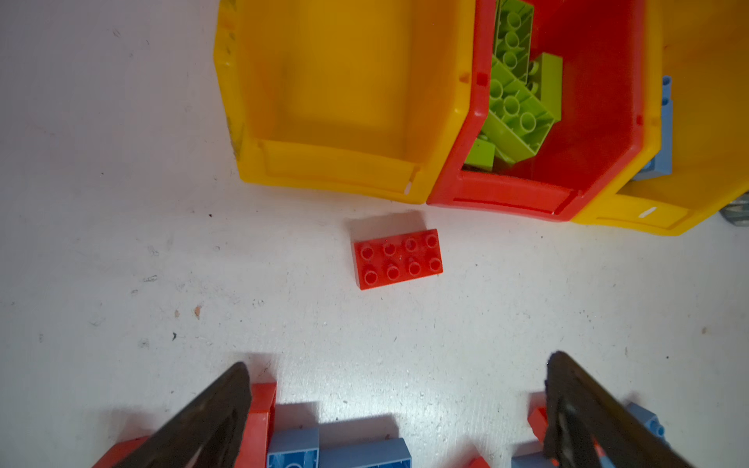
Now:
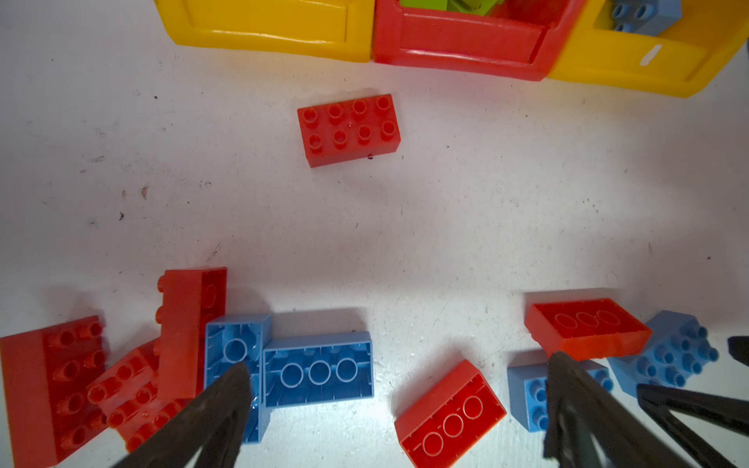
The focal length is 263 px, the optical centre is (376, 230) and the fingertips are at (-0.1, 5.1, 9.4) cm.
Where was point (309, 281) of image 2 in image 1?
[351, 392]
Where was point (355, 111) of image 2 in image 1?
[407, 247]
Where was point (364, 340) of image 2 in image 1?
[405, 457]
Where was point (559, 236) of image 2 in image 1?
[559, 343]
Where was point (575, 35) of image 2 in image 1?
[596, 200]
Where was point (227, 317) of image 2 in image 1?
[281, 439]
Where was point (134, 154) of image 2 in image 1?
[187, 273]
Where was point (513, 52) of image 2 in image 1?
[544, 204]
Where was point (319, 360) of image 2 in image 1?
out of view
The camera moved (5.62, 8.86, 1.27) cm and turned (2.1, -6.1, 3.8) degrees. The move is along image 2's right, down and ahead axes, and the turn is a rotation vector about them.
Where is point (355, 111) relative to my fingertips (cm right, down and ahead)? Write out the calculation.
Match in image 1: (407, 247)
Lens distortion: small
Without the rotation = (407, 247) rotated by (-2.1, 6.1, -3.8) degrees = (437, 254)
Disparity in y = 254 - 111 = 143 px
Pixels from centre = 254 - 230 = 24 px
Depth = (focal length · move down - pixels from centre · move ahead) / disparity = (263 · 8.86 - 24 · 1.27) / 143 = (2330.18 - 30.48) / 143 = 2299.7 / 143 = 16.1 cm
Right of the camera ≈ -1.3 cm
Down from the camera ≈ -6.8 cm
Offset = (right, down, depth) - fingertips = (-1.3, -6.8, 16.1) - (-0.1, 5.1, 9.4) = (-1.2, -11.9, 6.7) cm
Between the fingers? no
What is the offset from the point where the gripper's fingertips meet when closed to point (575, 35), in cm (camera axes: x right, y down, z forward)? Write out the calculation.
Match in image 1: (596, 200)
Lens distortion: small
Without the rotation = (596, 200) rotated by (-2.1, 6.1, -3.8) degrees = (645, 190)
Disparity in y = 190 - 35 = 155 px
Pixels from centre = 190 - 230 = -40 px
Depth = (focal length · move down - pixels from centre · move ahead) / disparity = (263 · 8.86 - (-40) · 1.27) / 155 = (2330.18 - (-50.8)) / 155 = 2380.98 / 155 = 15.4 cm
Right of the camera ≈ 11.7 cm
Down from the camera ≈ -10.7 cm
Offset = (right, down, depth) - fingertips = (11.7, -10.7, 15.4) - (-0.1, 5.1, 9.4) = (11.8, -15.8, 6.0) cm
Between the fingers? no
